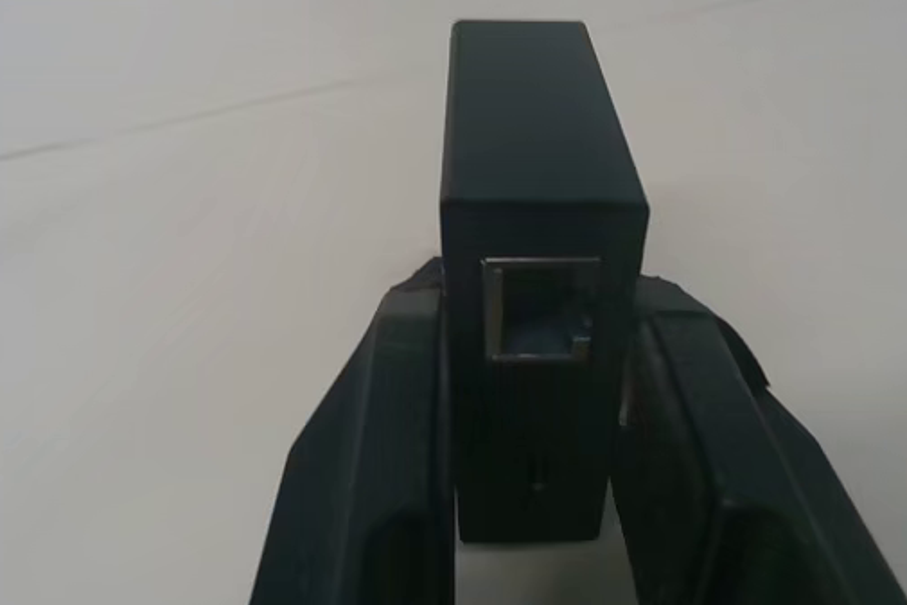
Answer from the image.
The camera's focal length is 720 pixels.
How long is the small black box in reality? 7.1 centimeters
How broad is the small black box? 1.9 centimeters
At what distance from the camera does the small black box appear? 7.0 centimeters
